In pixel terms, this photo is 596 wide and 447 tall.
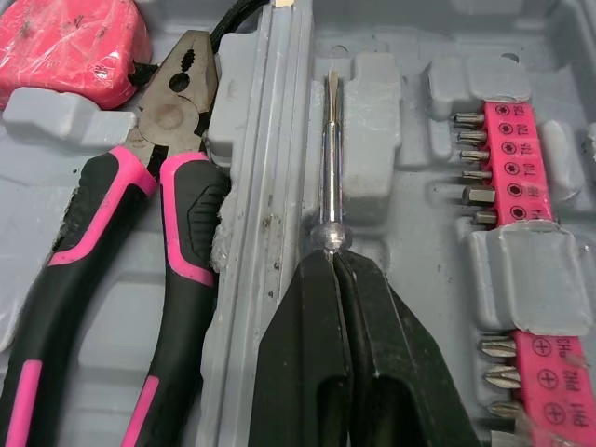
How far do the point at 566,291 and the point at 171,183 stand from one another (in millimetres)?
115

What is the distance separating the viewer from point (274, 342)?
66 mm

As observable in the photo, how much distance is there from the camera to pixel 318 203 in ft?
0.369

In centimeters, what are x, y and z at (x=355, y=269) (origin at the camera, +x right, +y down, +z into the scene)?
(1.3, 1.1, 8.4)

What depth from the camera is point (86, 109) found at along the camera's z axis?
131 mm

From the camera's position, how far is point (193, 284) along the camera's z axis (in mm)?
101

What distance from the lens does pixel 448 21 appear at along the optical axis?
0.151 m

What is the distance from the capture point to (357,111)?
12.6 cm

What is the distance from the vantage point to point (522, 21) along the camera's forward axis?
0.486 feet

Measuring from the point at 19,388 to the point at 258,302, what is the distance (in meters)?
0.064

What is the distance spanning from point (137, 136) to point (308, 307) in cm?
9.2

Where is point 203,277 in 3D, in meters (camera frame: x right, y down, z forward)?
(-0.027, 0.015, 0.103)

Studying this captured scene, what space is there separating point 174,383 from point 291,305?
0.043m

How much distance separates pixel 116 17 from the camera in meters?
0.141

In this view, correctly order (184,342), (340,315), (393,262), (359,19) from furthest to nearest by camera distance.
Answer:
(359,19), (393,262), (184,342), (340,315)

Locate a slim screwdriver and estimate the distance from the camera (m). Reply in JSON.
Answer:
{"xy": [331, 139], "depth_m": 0.120}

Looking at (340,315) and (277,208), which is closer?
(340,315)

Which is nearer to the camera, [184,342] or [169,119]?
[184,342]
